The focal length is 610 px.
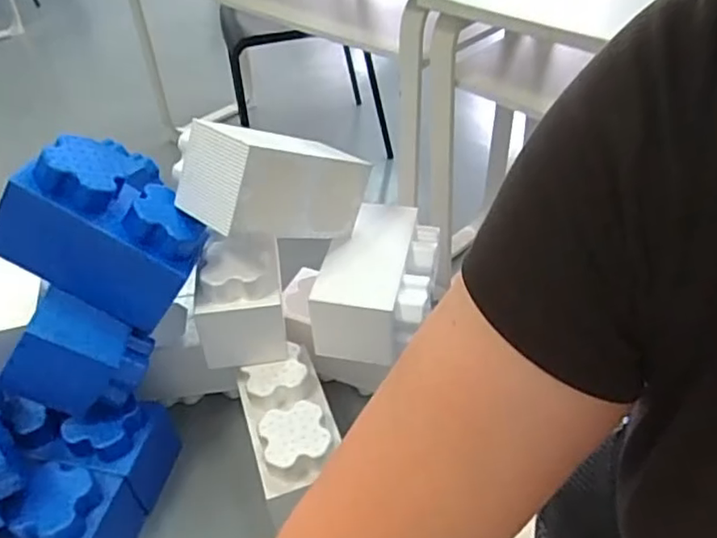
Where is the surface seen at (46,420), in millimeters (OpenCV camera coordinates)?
(-550, 267, 1069)

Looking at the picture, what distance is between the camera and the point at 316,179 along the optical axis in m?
1.031

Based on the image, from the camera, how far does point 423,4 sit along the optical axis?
1058 millimetres

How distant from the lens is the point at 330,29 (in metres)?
1.291

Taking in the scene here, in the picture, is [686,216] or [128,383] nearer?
[686,216]

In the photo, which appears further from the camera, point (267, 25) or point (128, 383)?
point (267, 25)

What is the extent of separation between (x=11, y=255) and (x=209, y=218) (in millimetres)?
323

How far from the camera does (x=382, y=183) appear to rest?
1.976 metres

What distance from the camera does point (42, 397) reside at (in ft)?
3.331

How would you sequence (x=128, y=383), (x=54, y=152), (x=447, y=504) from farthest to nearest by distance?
(x=128, y=383) > (x=54, y=152) > (x=447, y=504)

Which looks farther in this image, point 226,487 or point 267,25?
point 267,25

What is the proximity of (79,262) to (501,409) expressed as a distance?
927 mm

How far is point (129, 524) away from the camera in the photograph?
1.083 m

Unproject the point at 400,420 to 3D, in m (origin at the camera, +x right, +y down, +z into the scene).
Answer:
(0.018, 0.064, 0.256)

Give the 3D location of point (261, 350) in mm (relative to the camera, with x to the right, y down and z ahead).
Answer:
(-181, 151, 1127)

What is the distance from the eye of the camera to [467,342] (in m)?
0.241

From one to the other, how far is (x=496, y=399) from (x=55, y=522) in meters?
0.957

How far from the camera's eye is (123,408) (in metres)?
1.070

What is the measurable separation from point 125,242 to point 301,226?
288mm

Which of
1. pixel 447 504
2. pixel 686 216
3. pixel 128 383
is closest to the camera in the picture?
pixel 686 216

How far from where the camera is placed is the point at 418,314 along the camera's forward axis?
3.531ft

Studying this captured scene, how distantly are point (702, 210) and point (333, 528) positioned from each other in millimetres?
189

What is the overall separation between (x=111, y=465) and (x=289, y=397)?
12.92 inches
